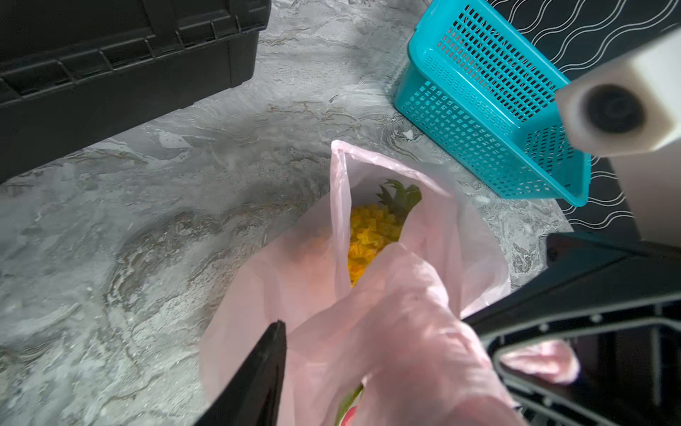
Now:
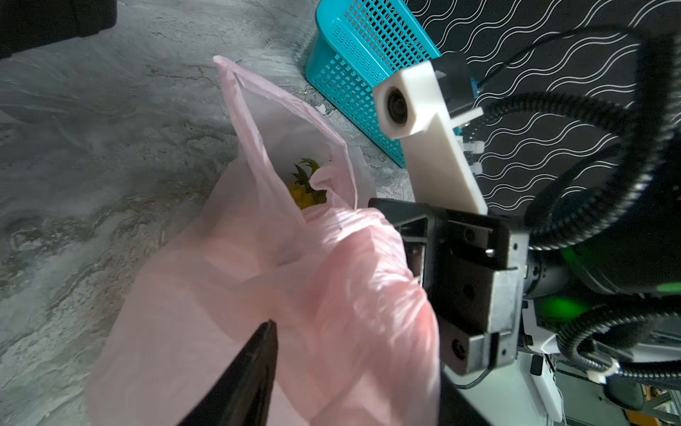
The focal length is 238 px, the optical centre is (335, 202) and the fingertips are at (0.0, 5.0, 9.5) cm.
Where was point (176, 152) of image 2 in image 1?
[282, 171]
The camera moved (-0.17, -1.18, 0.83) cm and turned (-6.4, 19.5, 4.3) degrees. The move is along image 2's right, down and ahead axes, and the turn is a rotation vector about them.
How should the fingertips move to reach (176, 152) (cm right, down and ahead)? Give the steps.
Match in image 1: (282, 171)
Lens distortion: small
Without the rotation = (282, 171) rotated by (6.4, -19.5, -4.3) degrees = (180, 144)
Parallax in y = 144 - 152 = -8 px, too small to triangulate
Estimated depth ≈ 26.4 cm
Right of the camera ≈ -17.5 cm
Down from the camera ≈ -5.1 cm
From the fingertips = (right, down, depth) - fingertips = (-17.5, -5.1, 26.4) - (0.0, 5.0, 9.5) = (-17.5, -10.1, 16.9) cm
Between the fingers? no
